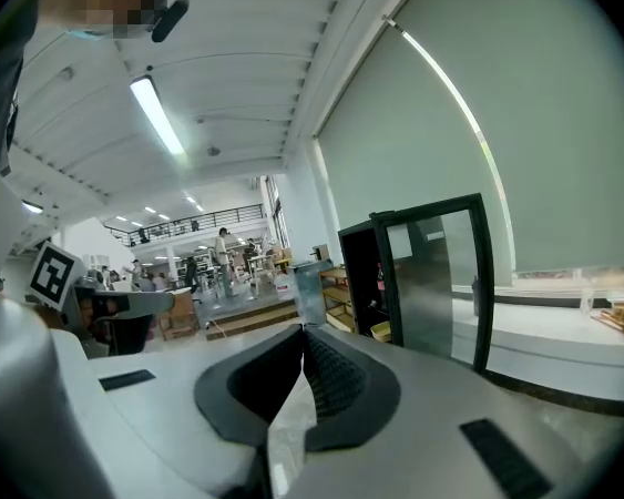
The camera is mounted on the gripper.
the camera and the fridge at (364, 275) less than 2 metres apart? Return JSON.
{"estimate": true}
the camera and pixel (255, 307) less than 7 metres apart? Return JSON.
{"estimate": true}
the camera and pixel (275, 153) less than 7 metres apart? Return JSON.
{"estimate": true}
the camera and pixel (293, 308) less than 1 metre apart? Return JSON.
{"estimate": false}
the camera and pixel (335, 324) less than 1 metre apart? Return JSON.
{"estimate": false}
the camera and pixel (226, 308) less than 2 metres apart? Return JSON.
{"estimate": false}
